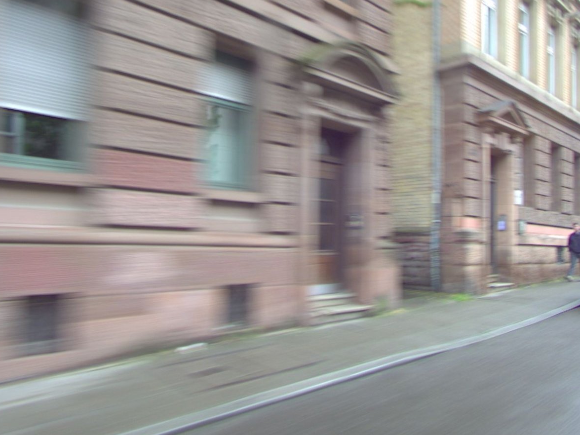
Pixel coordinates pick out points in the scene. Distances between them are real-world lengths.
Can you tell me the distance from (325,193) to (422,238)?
3.56 metres

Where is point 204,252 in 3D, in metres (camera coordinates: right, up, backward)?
(-1.05, -0.41, -5.91)

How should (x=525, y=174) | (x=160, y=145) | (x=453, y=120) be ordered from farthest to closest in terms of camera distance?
(x=525, y=174)
(x=453, y=120)
(x=160, y=145)

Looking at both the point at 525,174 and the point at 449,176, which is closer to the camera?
the point at 449,176

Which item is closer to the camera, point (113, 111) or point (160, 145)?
point (113, 111)

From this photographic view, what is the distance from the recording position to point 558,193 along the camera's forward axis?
15.7 m

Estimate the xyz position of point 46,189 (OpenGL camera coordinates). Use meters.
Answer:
(-2.48, 0.27, -4.80)

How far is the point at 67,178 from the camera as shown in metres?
4.87

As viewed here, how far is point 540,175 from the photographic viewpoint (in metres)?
14.1

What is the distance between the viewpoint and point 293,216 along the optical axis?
7104 mm

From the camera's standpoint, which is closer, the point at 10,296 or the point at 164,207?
the point at 10,296

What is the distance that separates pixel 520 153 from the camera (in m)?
13.2

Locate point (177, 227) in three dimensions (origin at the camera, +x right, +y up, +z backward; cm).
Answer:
(-136, -11, -579)

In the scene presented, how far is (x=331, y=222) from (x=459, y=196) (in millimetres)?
4077

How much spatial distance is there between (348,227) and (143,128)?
4205 mm

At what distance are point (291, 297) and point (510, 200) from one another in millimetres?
7964

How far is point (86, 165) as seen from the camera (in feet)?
17.5

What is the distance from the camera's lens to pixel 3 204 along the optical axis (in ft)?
14.6

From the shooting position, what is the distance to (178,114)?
5.78m

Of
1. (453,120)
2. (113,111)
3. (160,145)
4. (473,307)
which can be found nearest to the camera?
(113,111)

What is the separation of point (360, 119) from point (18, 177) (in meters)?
5.34

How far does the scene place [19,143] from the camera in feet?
30.9

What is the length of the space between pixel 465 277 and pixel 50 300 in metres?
8.61
